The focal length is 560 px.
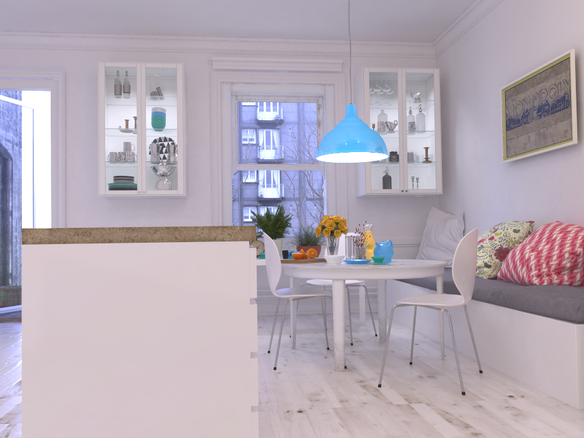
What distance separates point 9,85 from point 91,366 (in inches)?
200

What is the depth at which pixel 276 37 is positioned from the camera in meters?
5.88

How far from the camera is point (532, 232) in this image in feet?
12.4

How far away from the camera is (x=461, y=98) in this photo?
5539 mm

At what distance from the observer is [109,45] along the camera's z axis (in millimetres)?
5769

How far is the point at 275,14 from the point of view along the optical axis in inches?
207

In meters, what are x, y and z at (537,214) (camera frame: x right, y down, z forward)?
(1.86, -0.03, 4.20)

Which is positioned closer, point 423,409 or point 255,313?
point 255,313

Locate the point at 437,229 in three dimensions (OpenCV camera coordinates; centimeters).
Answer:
(150, 11, 575)

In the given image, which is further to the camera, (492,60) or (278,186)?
(278,186)

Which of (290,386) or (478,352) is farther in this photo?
(478,352)

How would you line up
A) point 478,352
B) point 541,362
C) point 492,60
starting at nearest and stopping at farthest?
point 541,362
point 478,352
point 492,60

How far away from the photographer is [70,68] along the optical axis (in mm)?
5727

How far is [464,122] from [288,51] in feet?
6.56

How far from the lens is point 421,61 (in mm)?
6166

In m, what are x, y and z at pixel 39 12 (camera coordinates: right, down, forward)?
(-2.35, -1.91, 5.16)

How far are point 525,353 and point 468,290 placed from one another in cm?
46

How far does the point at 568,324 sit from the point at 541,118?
1932mm

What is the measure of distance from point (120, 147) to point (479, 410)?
13.4 ft

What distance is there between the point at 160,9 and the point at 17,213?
117 inches

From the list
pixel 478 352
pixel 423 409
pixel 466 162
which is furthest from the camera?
pixel 466 162

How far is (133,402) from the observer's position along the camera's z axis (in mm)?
1564

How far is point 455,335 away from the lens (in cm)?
390
